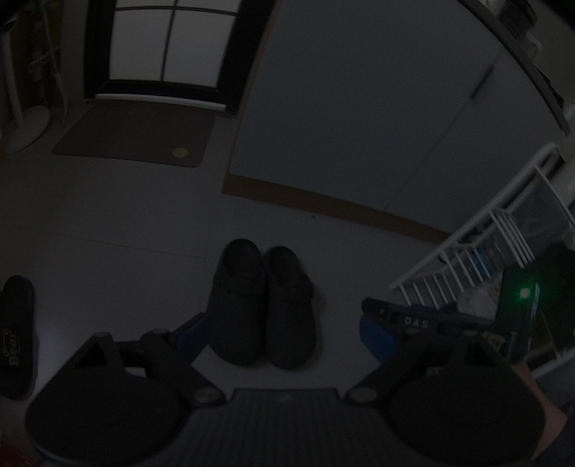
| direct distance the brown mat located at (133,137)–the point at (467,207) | 48.9 inches |
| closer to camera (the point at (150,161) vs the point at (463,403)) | The point at (463,403) |
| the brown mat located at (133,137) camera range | 30.5 inches |
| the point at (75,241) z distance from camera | 20.1 inches |
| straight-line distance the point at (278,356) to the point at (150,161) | 27.3 inches |
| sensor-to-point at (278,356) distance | 19.6 inches |
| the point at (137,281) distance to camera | 20.8 inches |
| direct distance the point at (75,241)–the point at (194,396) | 26.7 inches |
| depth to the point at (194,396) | 2.4 inches |
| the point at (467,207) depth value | 31.5 inches |
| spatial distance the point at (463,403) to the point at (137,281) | 24.0 inches |
